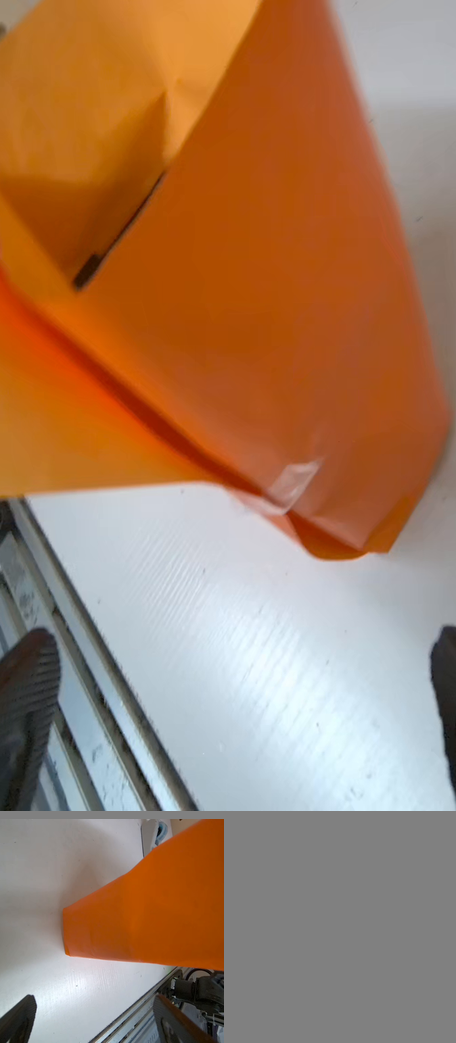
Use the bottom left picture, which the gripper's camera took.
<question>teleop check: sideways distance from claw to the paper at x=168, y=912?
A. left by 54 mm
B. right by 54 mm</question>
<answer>B.</answer>
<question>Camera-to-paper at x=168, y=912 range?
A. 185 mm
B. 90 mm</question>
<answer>B.</answer>
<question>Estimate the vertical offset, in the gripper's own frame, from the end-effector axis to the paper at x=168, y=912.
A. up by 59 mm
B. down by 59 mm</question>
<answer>A.</answer>
